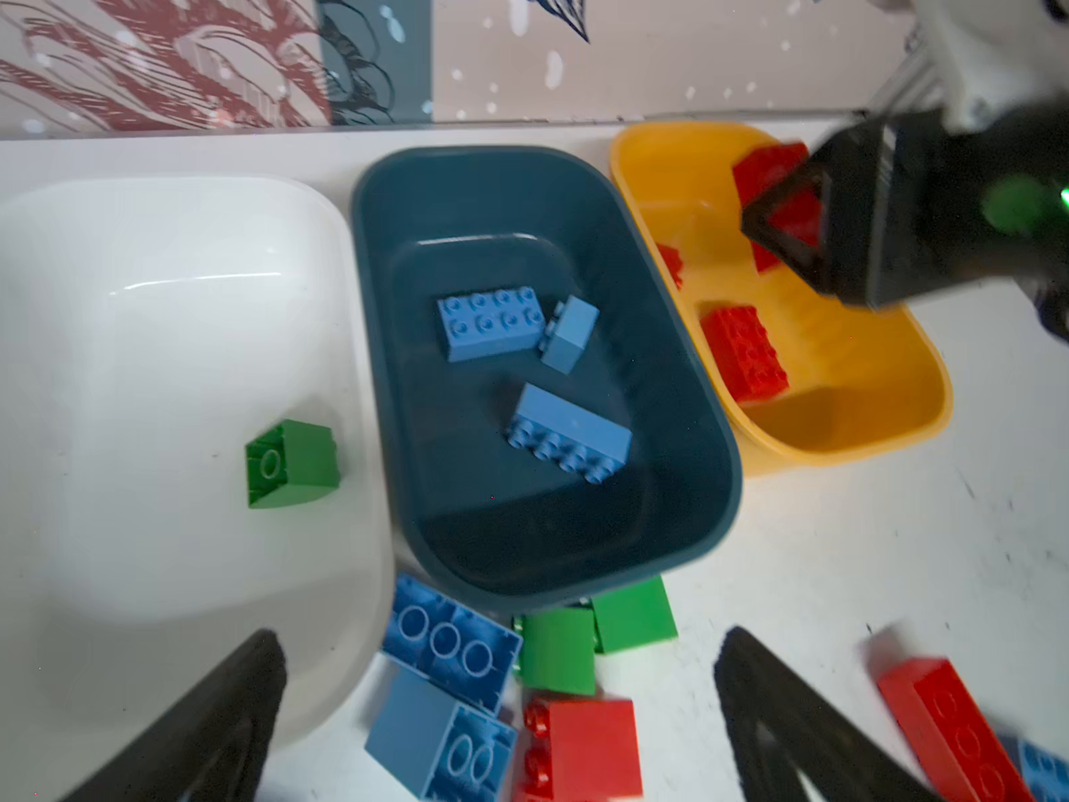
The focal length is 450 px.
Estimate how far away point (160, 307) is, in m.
0.261
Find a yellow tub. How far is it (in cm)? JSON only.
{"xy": [867, 399], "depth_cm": 30.6}
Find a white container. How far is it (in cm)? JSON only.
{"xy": [149, 319], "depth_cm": 25.8}
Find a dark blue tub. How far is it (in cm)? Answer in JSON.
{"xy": [466, 218], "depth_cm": 31.1}
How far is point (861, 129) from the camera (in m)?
0.165
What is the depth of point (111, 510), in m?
0.215
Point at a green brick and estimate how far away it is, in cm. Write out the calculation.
Pixel: (292, 469)
Opposite edges: (246, 467), (336, 457)
Apparent size = √((336 − 246)² + (467 − 457)²) = 91 px
Actual size ≈ 4.4 cm
Distance = focal length × actual size ÷ apparent size = 450 × 4.4 ÷ 91 = 21.8 cm
